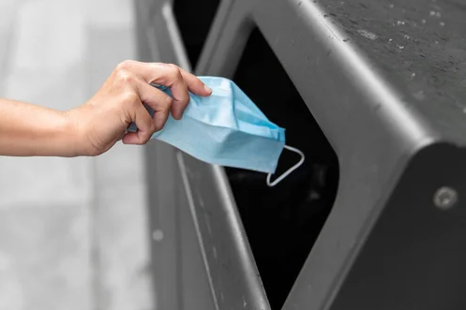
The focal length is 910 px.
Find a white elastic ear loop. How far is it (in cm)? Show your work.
Pixel: (290, 169)
Edge pixels: (270, 186), (300, 151)
Apparent span = √((300 - 270)² + (186 - 151)²) = 46 px
True span ≈ 4.9 cm
Distance = focal length · true span / apparent span = 910 · 4.9 / 46 = 96.9 cm
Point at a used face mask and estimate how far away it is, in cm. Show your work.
Pixel: (226, 131)
Edge pixels: (149, 109), (303, 159)
Apparent span = √((303 - 149)² + (159 - 109)²) = 162 px
True span ≈ 17.2 cm
Distance = focal length · true span / apparent span = 910 · 17.2 / 162 = 96.6 cm
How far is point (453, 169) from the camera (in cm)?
72.5
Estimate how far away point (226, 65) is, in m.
1.122
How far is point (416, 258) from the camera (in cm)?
76.8
